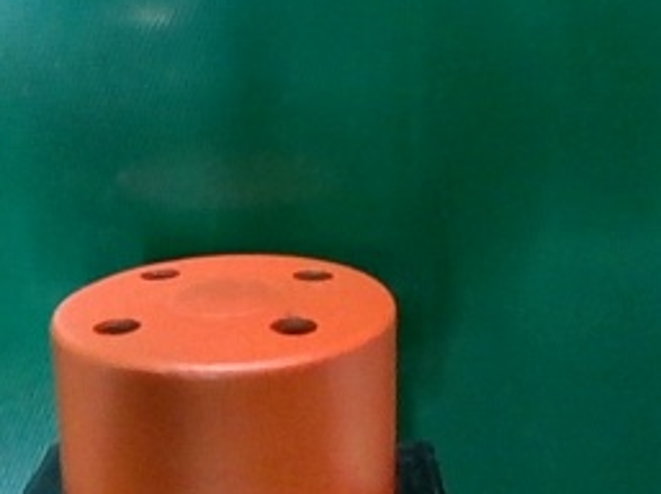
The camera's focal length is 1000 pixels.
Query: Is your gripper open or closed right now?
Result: Can't tell; no fingers are clearly visible.
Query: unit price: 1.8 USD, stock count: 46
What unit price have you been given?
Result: The unit price is 1.8 USD.
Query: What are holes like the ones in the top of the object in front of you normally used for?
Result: Possibly for bolts or pegs.
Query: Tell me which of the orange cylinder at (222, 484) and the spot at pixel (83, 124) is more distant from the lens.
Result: In terms of distance to the camera, between the orange cylinder at (222, 484) and the spot at pixel (83, 124) the larger belongs to the spot at pixel (83, 124).
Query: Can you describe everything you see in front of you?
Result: An orange cylinder with a flat top and four dark holes stands in the lower left part of the view. Dark material shows on both sides of its lower part. Behind it is a plain green surface with faint reflections.
